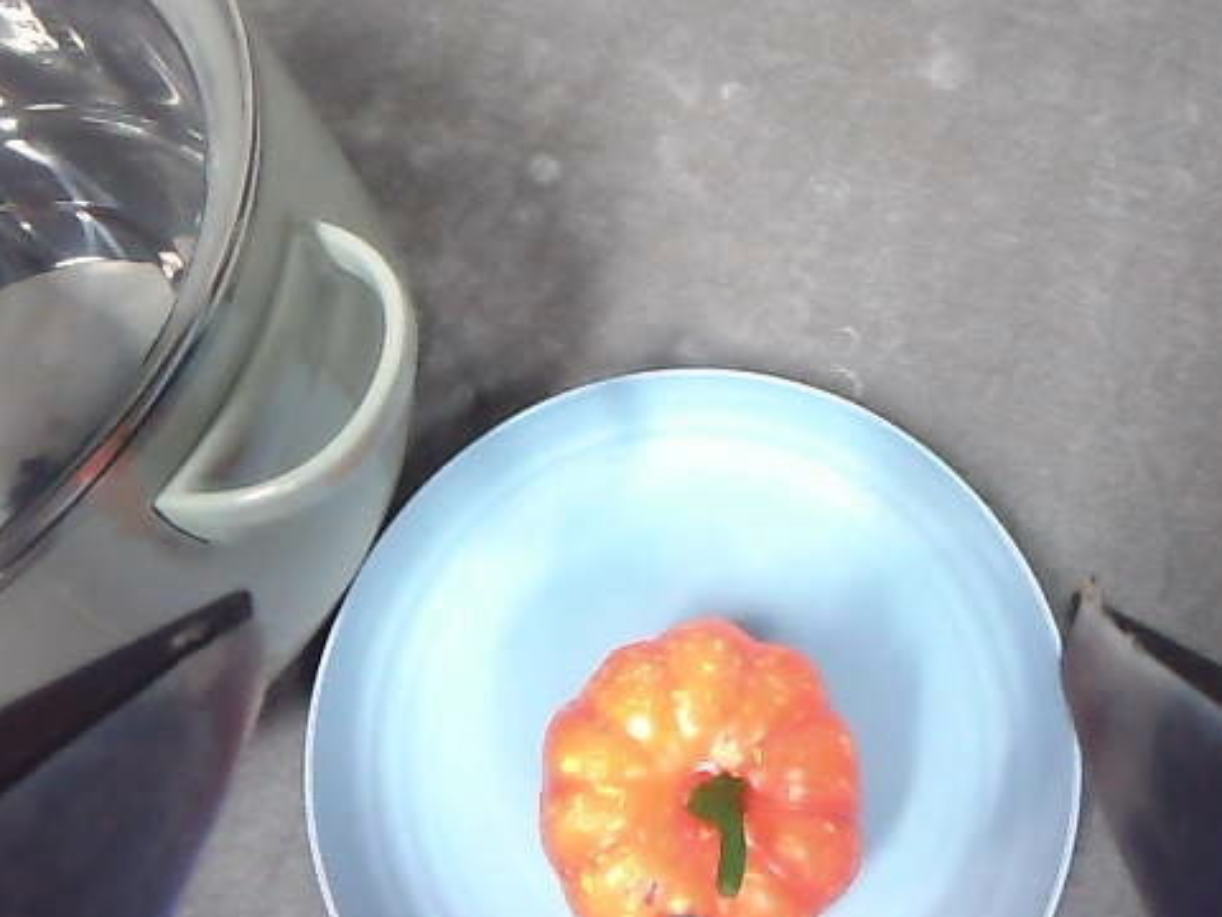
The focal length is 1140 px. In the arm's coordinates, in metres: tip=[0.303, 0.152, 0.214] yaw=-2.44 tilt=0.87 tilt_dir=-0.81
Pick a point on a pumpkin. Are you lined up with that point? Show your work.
Pumpkin: at (701, 775)
Spot straight below the gripper: (698, 814)
Gap right in the image ≈ 0.001 m
Gap up in the image ≈ 0.009 m
Image right, in the arm's axes = (cos(yaw), sin(yaw)) = (cos(-2.44), sin(-2.44)) = (-0.764, -0.645)
Image up, in the arm's axes = (-sin(yaw), cos(yaw)) = (0.645, -0.764)
Move = gap right × image right + gap up × image up = 0.001 × (-0.764, -0.645) + 0.009 × (0.645, -0.764) = (0.005, -0.008) m
Target = tip + move = (0.303, 0.152) + (0.005, -0.008) = (0.308, 0.144) m
Length of the move = √(0.005² + (-0.008)²) = 0.009 m
Lined up (within 0.02 m)? 0.009 < 0.02, so yes
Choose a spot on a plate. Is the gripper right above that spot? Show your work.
Plate: at (673, 480)
Spot straight below the gripper: (698, 814)
Gap right in the image ≈ -0.009 m
Gap up in the image ≈ 0.104 m
Image right, in the arm's axes = (cos(yaw), sin(yaw)) = (cos(-2.44), sin(-2.44)) = (-0.764, -0.645)
Image up, in the arm's axes = (-sin(yaw), cos(yaw)) = (0.645, -0.764)
Move = gap right × image right + gap up × image up = -0.009 × (-0.764, -0.645) + 0.104 × (0.645, -0.764) = (0.074, -0.074) m
Target = tip + move = (0.303, 0.152) + (0.074, -0.074) = (0.377, 0.078) m
Length of the move = √(0.074² + (-0.074)²) = 0.105 m
Lined up (within 0.02 m)? 0.105 ≥ 0.02, so no
